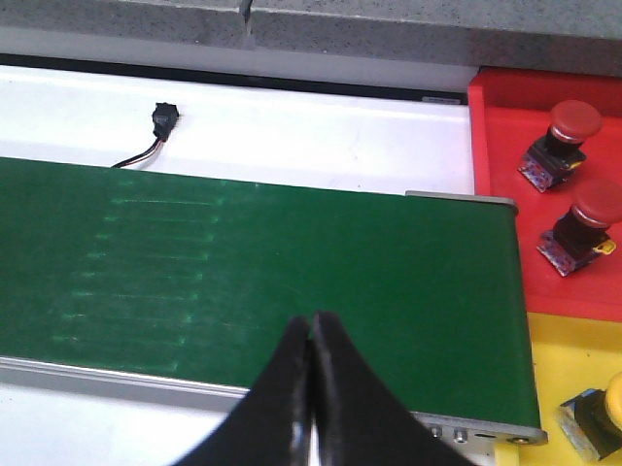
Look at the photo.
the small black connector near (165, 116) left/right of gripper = left
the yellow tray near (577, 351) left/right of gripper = right
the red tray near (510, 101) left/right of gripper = right
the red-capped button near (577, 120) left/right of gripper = right
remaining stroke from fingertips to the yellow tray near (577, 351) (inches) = 7.6
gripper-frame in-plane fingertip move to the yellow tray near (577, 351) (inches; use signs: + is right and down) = [7.4, 5.4]
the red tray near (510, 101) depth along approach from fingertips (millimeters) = 384
